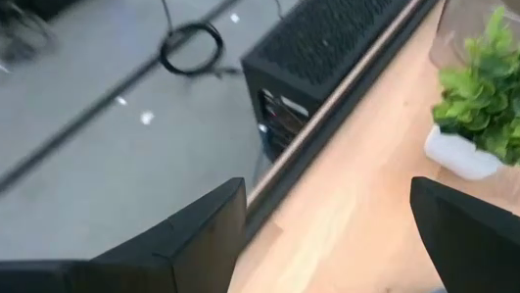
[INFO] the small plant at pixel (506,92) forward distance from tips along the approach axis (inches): 4.7
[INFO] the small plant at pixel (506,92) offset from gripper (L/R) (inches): 5.4 to the right
